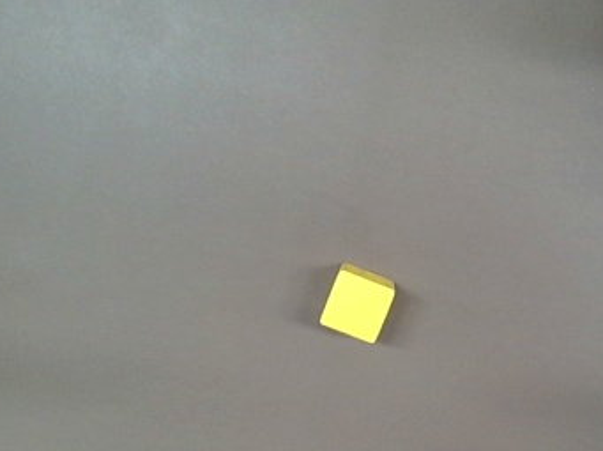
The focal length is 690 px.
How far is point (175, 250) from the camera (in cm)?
60.8
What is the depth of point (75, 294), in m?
0.617
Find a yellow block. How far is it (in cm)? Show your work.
Location: (358, 303)
Edges: (347, 333), (370, 274)
Span in pixels = sqrt((370 - 347)^2 + (333 - 274)^2) = 63 px
True span ≈ 5.3 cm
Depth = focal length * true span / span in pixels = 690 * 5.3 / 63 = 58.0 cm
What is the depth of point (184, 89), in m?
0.579
